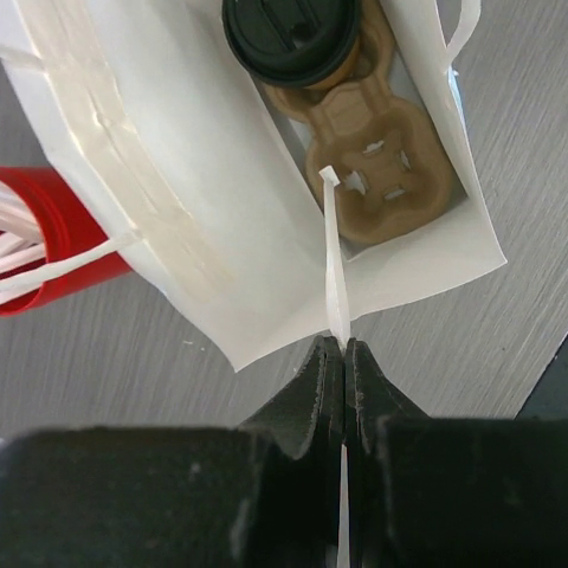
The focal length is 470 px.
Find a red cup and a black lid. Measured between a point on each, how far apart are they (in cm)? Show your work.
Red cup: at (71, 231), depth ≈ 33.4 cm
Black lid: at (289, 42), depth ≈ 28.2 cm
Difference across the image ≈ 19.8 cm
Depth difference = 33.4 − 28.2 = 5.2 cm
Straight-line distance = √(difference across the image² + depth difference²) = √(19.8² + 5.2²) = 20.5 cm
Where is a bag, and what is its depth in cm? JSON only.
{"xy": [147, 115], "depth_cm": 23.1}
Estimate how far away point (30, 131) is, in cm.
46.2
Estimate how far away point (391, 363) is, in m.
0.459
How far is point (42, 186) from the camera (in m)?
0.327
